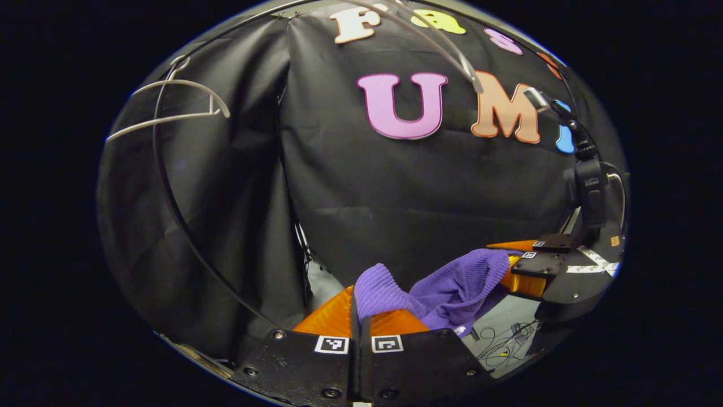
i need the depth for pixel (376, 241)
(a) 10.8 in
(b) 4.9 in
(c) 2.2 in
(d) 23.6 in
d

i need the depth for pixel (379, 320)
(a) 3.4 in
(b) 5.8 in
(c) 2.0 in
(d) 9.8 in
a

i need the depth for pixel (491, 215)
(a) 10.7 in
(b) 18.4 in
b

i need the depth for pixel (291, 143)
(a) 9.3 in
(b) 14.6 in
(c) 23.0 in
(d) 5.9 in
c

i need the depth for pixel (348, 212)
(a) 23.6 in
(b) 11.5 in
a

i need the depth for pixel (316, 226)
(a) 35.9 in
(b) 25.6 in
b

